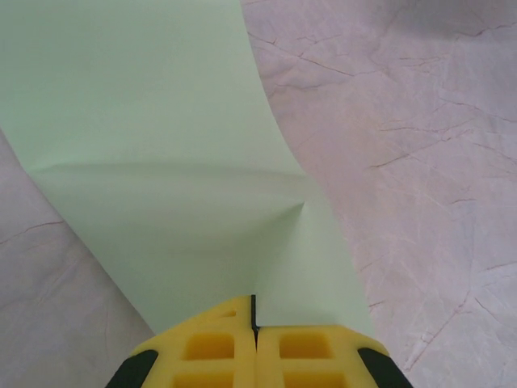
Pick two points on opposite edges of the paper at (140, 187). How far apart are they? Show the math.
True size ~ 9.2 cm
Opposite edges: (67, 220), (277, 127)
Size in the image = sqrt((277 - 67)**2 + (220 - 127)**2) = 230 px
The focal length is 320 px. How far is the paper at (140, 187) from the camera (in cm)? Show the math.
Distance from the camera = focal length * true size / size in the image = 320 * 9.2 / 230 = 12.8 cm
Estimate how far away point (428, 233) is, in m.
0.159
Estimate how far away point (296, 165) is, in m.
0.144
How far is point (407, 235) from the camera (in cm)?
15.4
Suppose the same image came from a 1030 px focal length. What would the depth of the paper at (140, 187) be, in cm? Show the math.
Distance from the camera = focal length * true size / size in the image = 1030 * 9.2 / 230 = 41.2 cm
